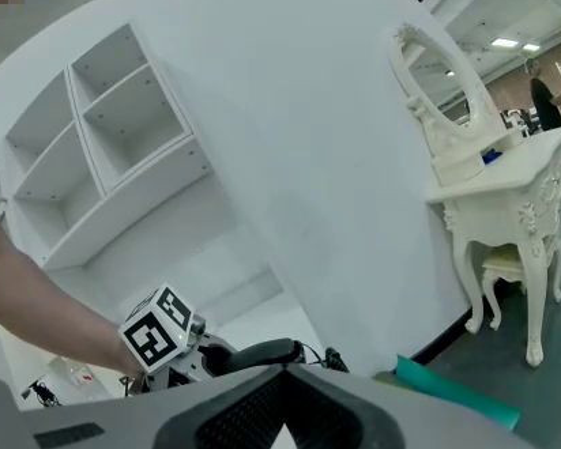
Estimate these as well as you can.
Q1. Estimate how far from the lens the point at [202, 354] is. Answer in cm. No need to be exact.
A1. About 24cm

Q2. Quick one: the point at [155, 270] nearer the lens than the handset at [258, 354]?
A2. No

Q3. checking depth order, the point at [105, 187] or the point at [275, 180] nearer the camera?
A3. The point at [105, 187]

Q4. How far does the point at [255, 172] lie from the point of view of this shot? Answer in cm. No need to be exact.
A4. About 70cm

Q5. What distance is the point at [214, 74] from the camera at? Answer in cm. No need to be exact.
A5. About 70cm

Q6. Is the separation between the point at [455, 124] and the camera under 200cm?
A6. Yes

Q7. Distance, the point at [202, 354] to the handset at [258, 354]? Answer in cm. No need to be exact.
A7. About 8cm

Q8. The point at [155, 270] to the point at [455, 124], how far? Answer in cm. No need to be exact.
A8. About 136cm

